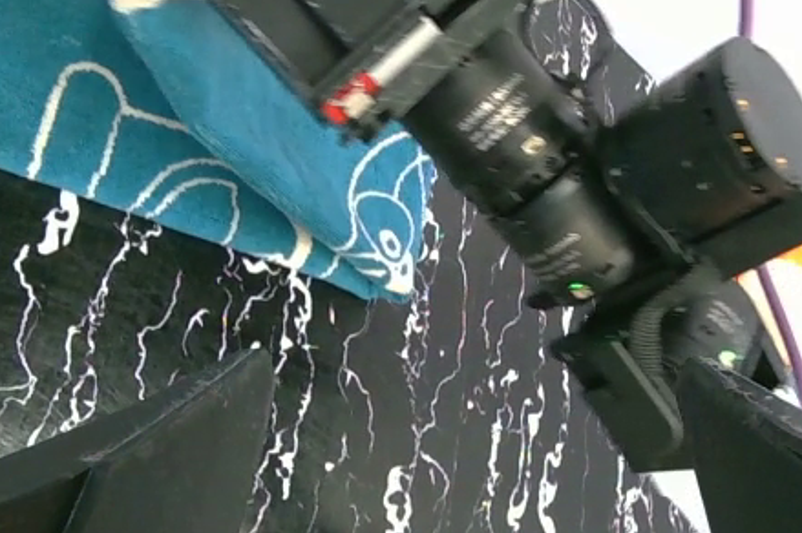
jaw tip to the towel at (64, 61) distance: 0.310 m
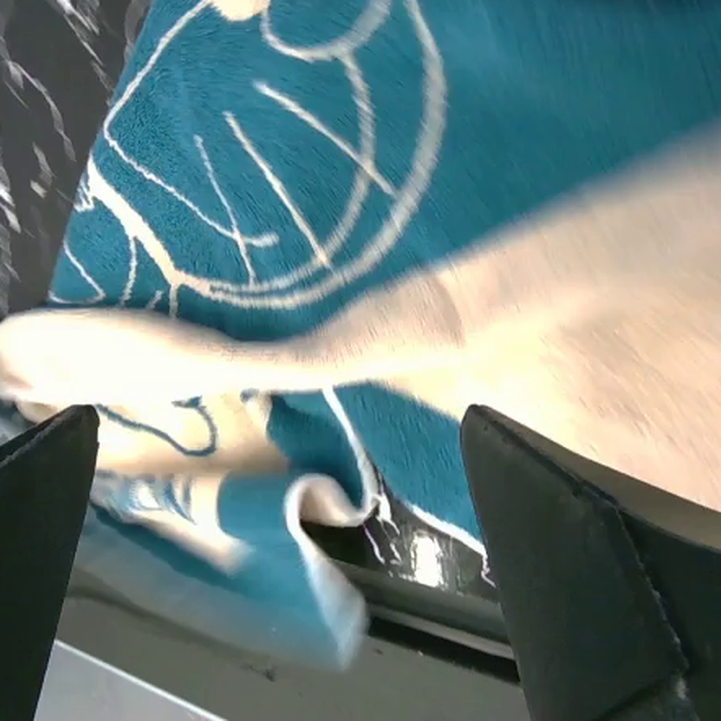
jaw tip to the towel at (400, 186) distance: 0.108 m
